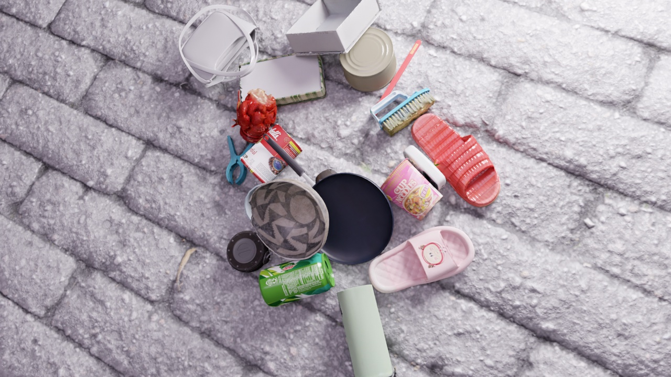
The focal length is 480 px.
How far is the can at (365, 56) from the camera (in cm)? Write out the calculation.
Edge pixels: (346, 80), (390, 39)
Real size ≈ 13.9 cm
Size in the image = √((390 − 346)² + (80 − 39)²) = 60 px
Depth = focal length × real size / size in the image = 480 × 13.9 / 60 = 111.2 cm
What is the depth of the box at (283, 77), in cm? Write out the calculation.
Edge pixels: (240, 86), (323, 74)
Real size ≈ 20.3 cm
Size in the image = √((323 − 240)² + (86 − 74)²) = 84 px
Depth = focal length × real size / size in the image = 480 × 20.3 / 84 = 116.0 cm
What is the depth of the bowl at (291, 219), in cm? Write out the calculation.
Edge pixels: (247, 215), (329, 215)
Real size ≈ 16.9 cm
Size in the image = 329 − 247 = 82 px
Depth = focal length × real size / size in the image = 480 × 16.9 / 82 = 98.9 cm
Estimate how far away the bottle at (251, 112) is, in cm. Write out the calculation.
Edge pixels: (254, 88), (254, 143)
Real size ≈ 12.5 cm
Size in the image = 143 − 88 = 55 px
Depth = focal length × real size / size in the image = 480 × 12.5 / 55 = 109.1 cm
